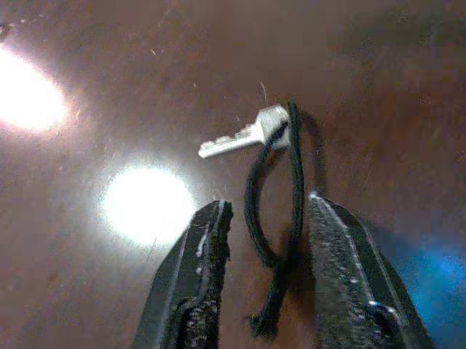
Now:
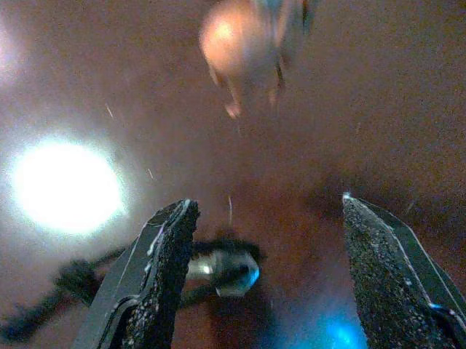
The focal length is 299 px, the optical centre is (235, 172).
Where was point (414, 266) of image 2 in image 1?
on the gripper
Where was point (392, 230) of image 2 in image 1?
on the gripper
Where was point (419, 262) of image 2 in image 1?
on the gripper
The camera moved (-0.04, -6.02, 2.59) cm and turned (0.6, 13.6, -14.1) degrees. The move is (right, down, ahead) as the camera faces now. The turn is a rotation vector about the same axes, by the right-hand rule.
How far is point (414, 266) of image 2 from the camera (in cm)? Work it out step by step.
Match in image 1: it moves with the camera, so can't triangulate
Depth ~ 7.2 cm
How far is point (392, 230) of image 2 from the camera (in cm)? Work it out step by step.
Match in image 1: it moves with the camera, so can't triangulate
Depth ~ 8.2 cm
